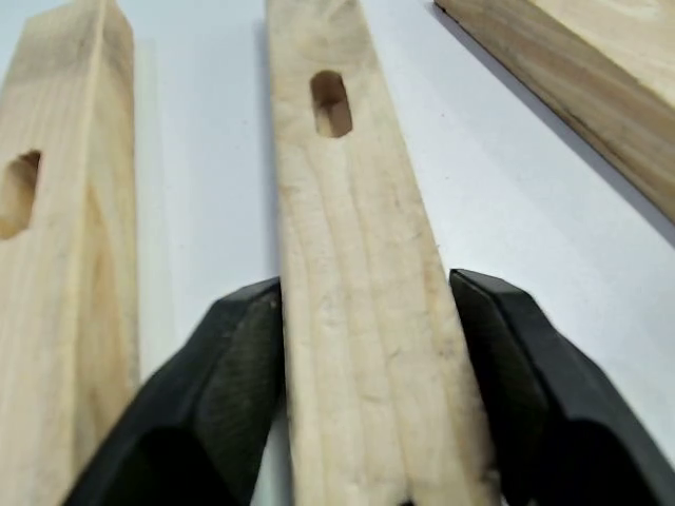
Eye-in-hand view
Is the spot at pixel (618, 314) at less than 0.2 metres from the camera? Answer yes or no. Yes.
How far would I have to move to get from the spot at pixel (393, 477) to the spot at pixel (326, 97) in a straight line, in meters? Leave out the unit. 0.116
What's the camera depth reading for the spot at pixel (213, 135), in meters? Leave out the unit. 0.131
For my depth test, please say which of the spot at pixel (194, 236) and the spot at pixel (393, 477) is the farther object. spot at pixel (194, 236)
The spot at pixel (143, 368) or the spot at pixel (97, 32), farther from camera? spot at pixel (97, 32)
